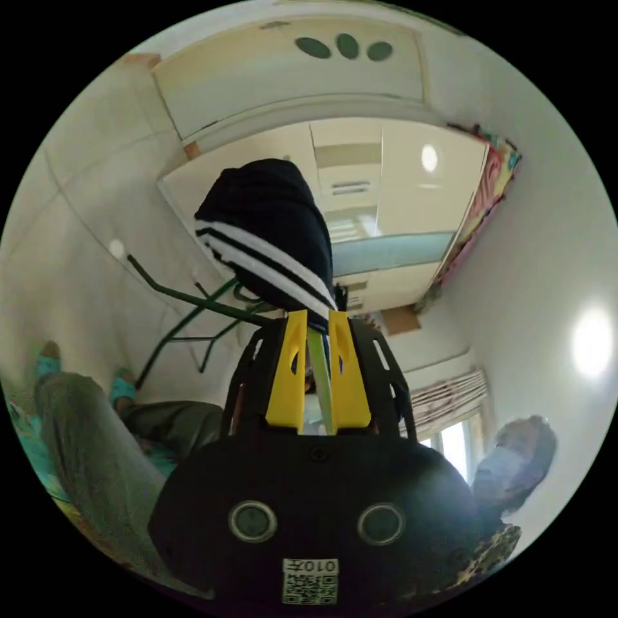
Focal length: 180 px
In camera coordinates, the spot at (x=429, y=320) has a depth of 3.4 m.
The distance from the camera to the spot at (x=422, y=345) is 3.2 m.
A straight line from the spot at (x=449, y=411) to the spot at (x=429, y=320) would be 1.9 m long.
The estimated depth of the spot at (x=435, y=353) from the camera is 3.1 m.
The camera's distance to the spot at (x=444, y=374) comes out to 2.8 m.
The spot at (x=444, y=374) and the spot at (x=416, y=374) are 0.6 m apart.
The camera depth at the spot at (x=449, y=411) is 2.4 m.
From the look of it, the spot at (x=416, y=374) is 2.9 m from the camera.
